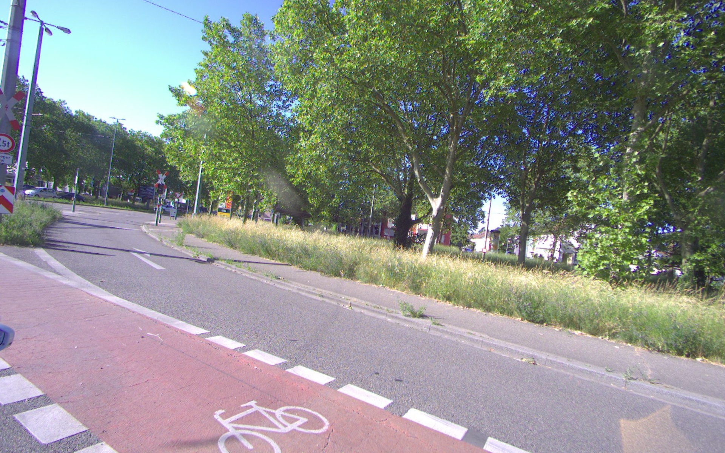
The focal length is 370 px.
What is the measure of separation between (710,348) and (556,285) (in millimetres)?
3040

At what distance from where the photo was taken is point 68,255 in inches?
395

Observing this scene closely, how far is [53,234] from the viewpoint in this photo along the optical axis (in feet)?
46.7

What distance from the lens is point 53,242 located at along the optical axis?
12.0 m

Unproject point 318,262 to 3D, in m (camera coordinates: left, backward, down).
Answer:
(1.49, -12.25, 0.82)

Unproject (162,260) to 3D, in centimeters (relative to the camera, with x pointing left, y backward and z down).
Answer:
(633, -1167, 72)

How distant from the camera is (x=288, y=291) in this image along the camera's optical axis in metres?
9.11

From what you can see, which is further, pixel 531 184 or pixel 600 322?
pixel 531 184

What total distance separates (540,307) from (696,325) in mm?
2616

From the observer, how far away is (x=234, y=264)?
11994 mm

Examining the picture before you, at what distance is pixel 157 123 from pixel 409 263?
2023 centimetres

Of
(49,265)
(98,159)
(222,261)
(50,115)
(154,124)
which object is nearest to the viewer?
(49,265)

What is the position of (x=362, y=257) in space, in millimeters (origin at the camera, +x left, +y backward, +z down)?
(45, -11961, 639)

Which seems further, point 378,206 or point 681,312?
point 378,206

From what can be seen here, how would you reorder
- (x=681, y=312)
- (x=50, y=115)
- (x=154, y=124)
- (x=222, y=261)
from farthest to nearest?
(x=50, y=115) → (x=154, y=124) → (x=222, y=261) → (x=681, y=312)

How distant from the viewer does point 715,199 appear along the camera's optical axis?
50.1ft

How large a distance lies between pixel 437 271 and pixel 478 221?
154ft

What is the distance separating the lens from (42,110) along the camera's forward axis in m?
59.1

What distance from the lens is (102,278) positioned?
764 centimetres

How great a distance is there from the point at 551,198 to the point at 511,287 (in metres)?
24.1

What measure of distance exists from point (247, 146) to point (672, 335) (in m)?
24.3

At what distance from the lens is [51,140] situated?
61.3 m

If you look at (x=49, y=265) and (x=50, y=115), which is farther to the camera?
(x=50, y=115)
